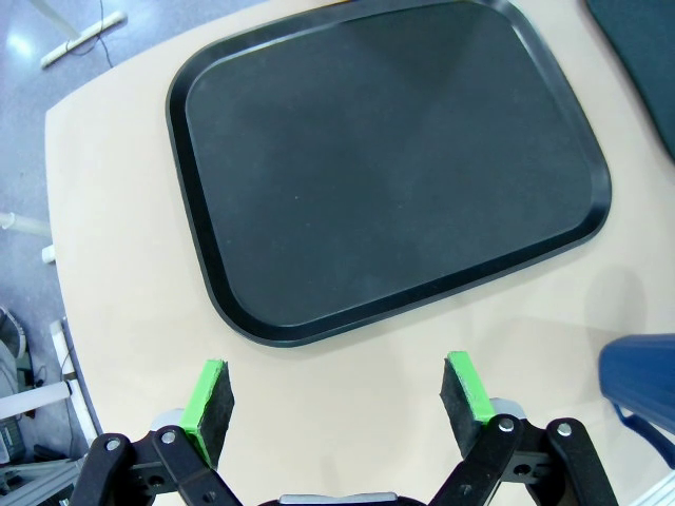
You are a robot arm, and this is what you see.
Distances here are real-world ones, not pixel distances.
Going straight from the point at (305, 358) to the point at (640, 254) covers 31.6 centimeters.
Of the point at (561, 424) and the point at (640, 254), the shallower in depth is the point at (561, 424).
The 3D distance between the point at (264, 166) and the point at (96, 314) comes to 19.4 centimeters.
Measured point to point, the point at (121, 50) and the point at (561, 424) are 178.6 centimeters apart.
The camera sees the point at (305, 358) at a depth of 27.7 centimeters.
